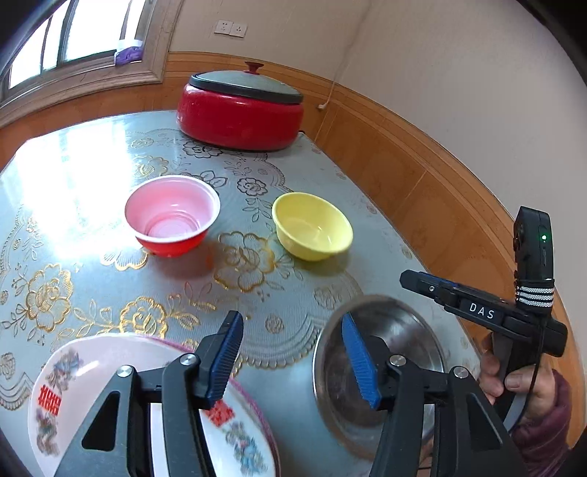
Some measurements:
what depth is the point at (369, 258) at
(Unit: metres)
0.364 m.
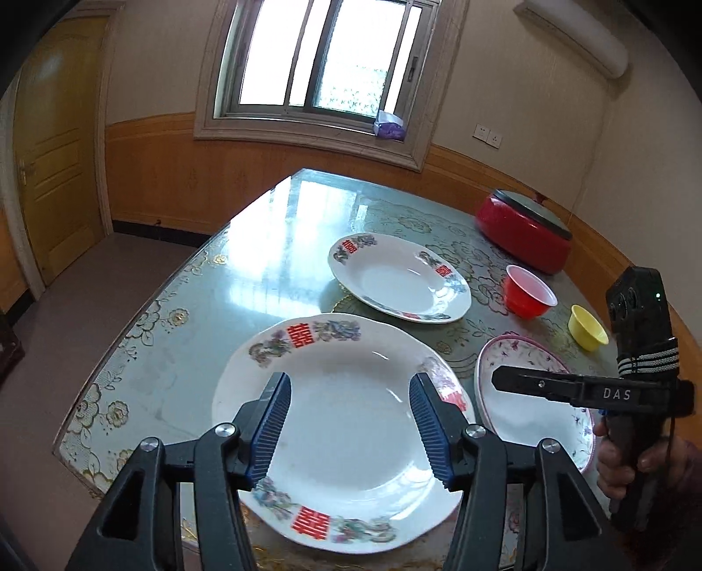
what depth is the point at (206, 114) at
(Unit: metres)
1.173 m.
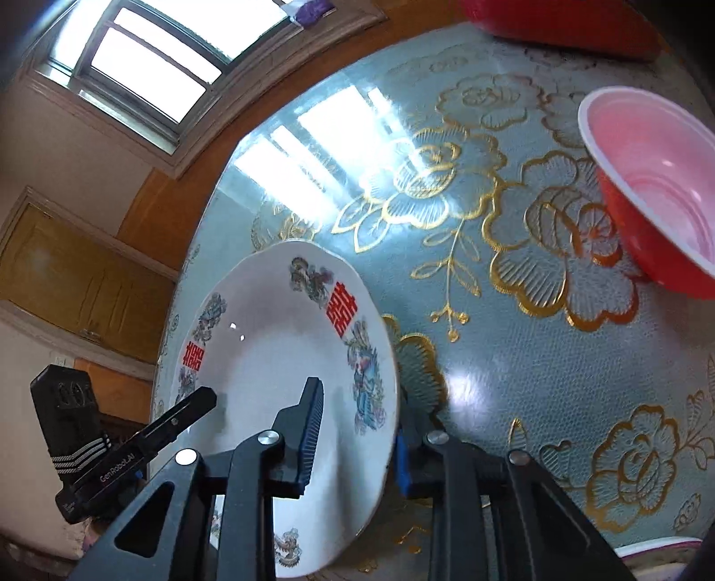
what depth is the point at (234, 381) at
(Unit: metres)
0.190 m.
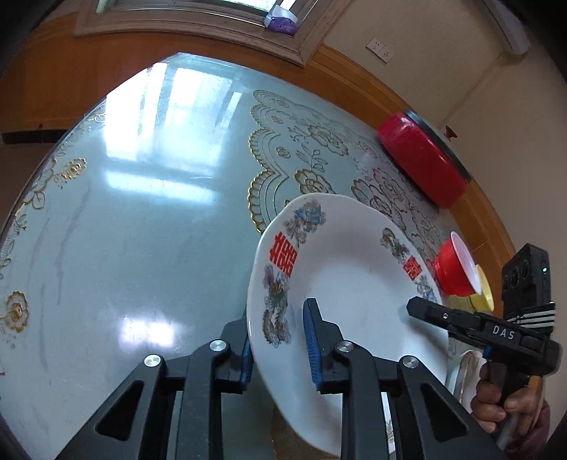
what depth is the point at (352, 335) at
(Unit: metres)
0.146 m.
